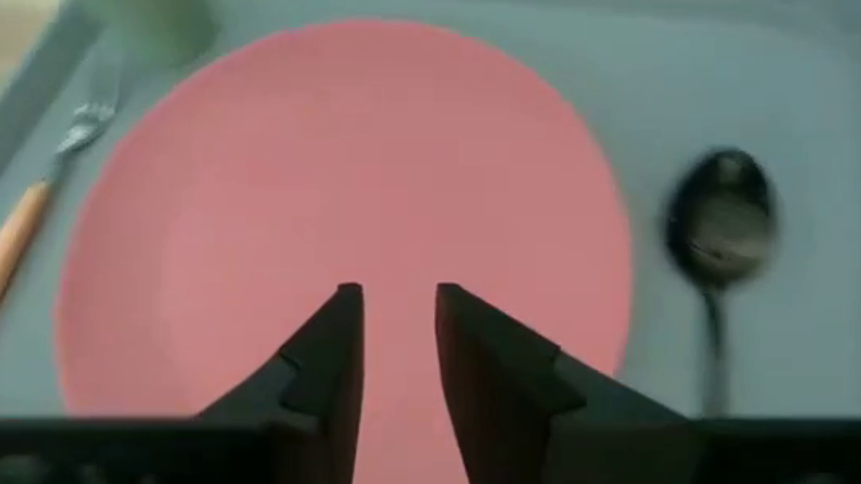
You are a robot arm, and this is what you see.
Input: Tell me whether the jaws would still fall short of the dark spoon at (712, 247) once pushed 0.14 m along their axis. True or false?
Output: False
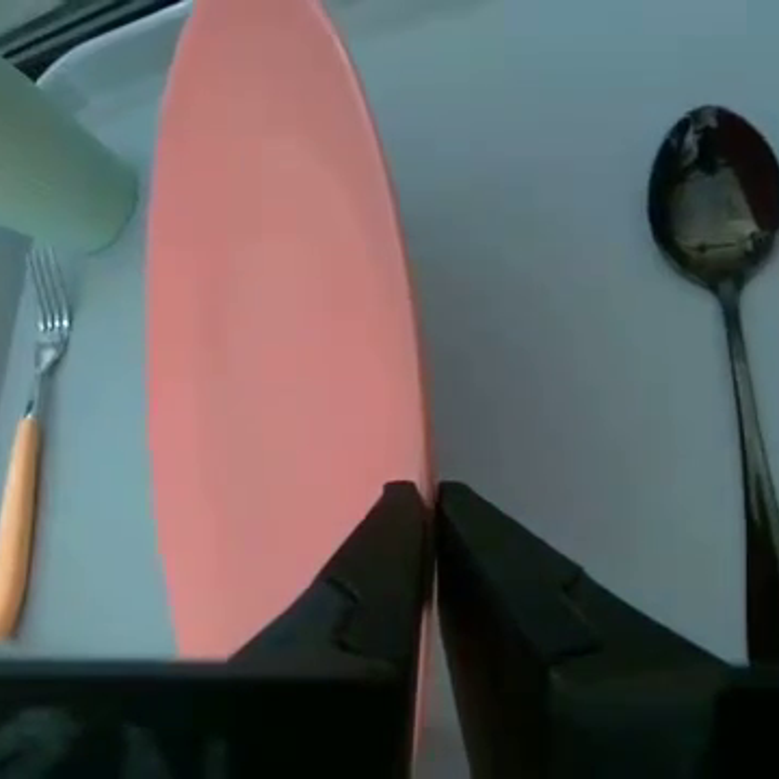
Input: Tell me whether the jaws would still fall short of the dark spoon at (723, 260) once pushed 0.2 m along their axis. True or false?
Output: False
